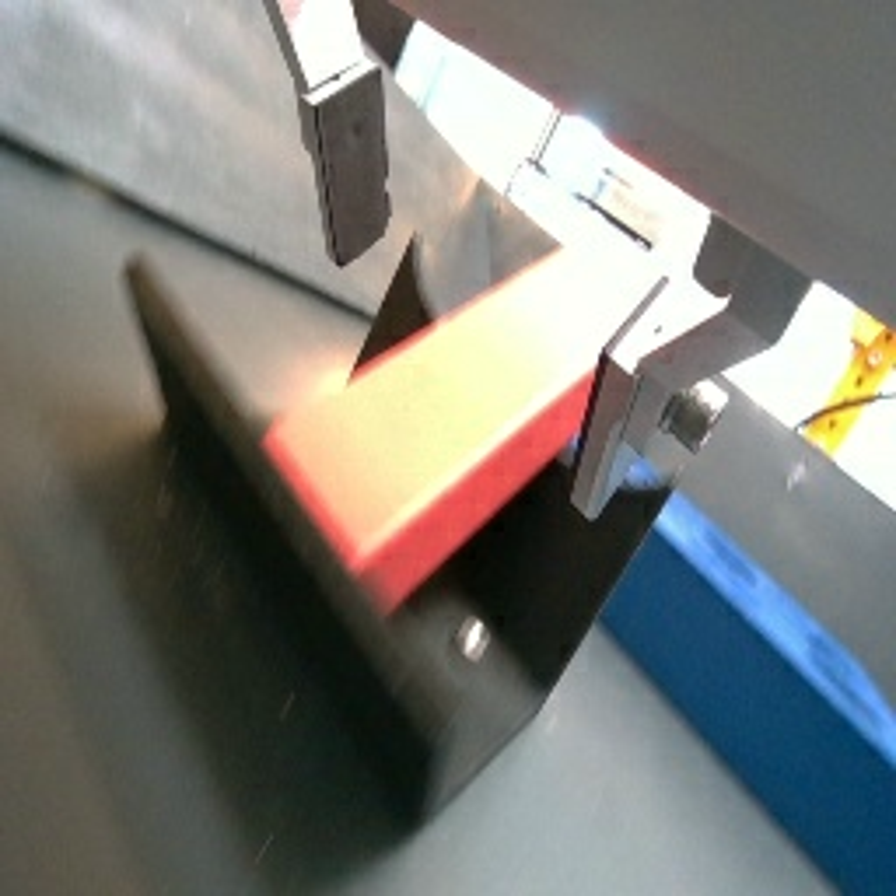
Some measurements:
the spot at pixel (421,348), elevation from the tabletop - 5.8 cm
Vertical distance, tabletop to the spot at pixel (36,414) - 0.0 cm
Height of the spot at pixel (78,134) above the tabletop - 1.6 cm
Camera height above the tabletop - 8.5 cm
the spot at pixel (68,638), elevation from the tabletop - 0.0 cm
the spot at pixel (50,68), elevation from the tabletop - 3.0 cm
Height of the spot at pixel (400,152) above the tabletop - 10.2 cm
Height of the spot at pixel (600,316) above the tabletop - 9.3 cm
